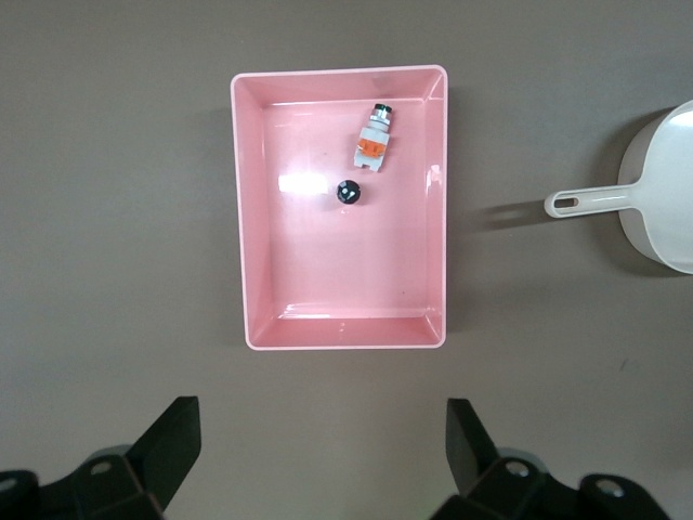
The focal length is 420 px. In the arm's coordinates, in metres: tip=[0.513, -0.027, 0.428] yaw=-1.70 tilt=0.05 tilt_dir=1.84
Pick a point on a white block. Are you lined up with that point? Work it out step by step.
White block: pixel (374, 137)
Spot straight below the gripper: (355, 276)
Error right in the picture ≈ 0.027 m
Error up in the picture ≈ 0.183 m
Picture right, in the arm's axes = (cos(yaw), sin(yaw)) = (cos(-1.70), sin(-1.70)) = (-0.129, -0.992)
Picture up, in the arm's axes = (-sin(yaw), cos(yaw)) = (0.992, -0.129)
Move = error right × picture right + error up × picture up = 0.027 × (-0.129, -0.992) + 0.183 × (0.992, -0.129) = (0.178, -0.050) m
New position = tip + move = (0.513, -0.027) + (0.178, -0.050) = (0.691, -0.077) m
Distance to move = √(0.178² + (-0.050)²) = 0.185 m
Lined up (within 0.02 m)? 0.185 ≥ 0.02, so no
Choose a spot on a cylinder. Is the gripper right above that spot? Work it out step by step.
Cylinder: pixel (348, 193)
Spot straight below the gripper: (355, 276)
Error right in the picture ≈ -0.008 m
Error up in the picture ≈ 0.114 m
Picture right, in the arm's axes = (cos(yaw), sin(yaw)) = (cos(-1.70), sin(-1.70)) = (-0.129, -0.992)
Picture up, in the arm's axes = (-sin(yaw), cos(yaw)) = (0.992, -0.129)
Move = error right × picture right + error up × picture up = -0.008 × (-0.129, -0.992) + 0.114 × (0.992, -0.129) = (0.114, -0.007) m
New position = tip + move = (0.513, -0.027) + (0.114, -0.007) = (0.627, -0.034) m
Distance to move = √(0.114² + (-0.007)²) = 0.114 m
Lined up (within 0.02 m)? 0.114 ≥ 0.02, so no
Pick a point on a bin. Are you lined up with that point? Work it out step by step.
Bin: pixel (244, 216)
Spot straight below the gripper: (355, 276)
Error right in the picture ≈ -0.131 m
Error up in the picture ≈ 0.086 m
Picture right, in the arm's axes = (cos(yaw), sin(yaw)) = (cos(-1.70), sin(-1.70)) = (-0.129, -0.992)
Picture up, in the arm's axes = (-sin(yaw), cos(yaw)) = (0.992, -0.129)
Move = error right × picture right + error up × picture up = -0.131 × (-0.129, -0.992) + 0.086 × (0.992, -0.129) = (0.102, 0.119) m
New position = tip + move = (0.513, -0.027) + (0.102, 0.119) = (0.615, 0.092) m
Distance to move = √(0.102² + 0.119²) = 0.157 m
Lined up (within 0.02 m)? 0.157 ≥ 0.02, so no
